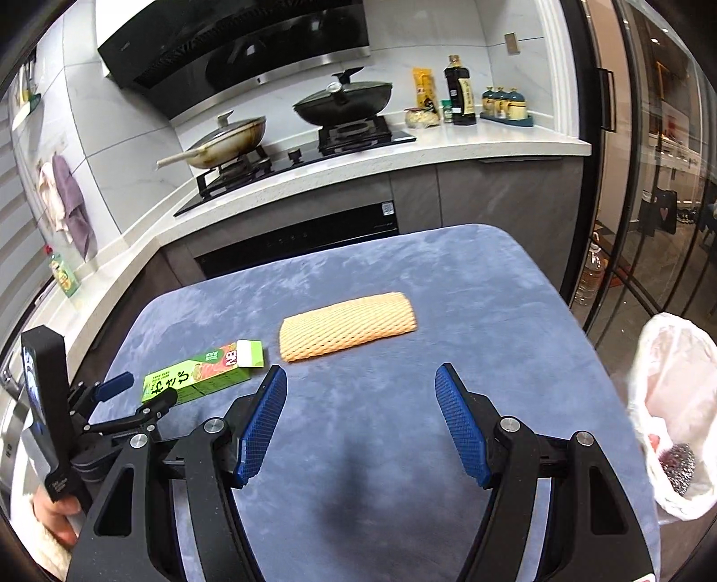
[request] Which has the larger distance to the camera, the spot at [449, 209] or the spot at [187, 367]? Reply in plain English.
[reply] Probably the spot at [449, 209].
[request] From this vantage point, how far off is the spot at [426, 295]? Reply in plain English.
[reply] It's roughly 305 mm from the lens.
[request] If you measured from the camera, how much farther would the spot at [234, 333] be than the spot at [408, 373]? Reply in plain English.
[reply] About 88 mm further away.
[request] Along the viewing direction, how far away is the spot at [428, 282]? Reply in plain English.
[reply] 320 mm from the camera.
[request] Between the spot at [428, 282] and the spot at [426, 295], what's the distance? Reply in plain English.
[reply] Just about 22 mm.
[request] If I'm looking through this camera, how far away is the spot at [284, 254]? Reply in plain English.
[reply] Roughly 737 mm.
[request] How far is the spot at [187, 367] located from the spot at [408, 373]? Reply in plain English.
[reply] They're about 235 mm apart.
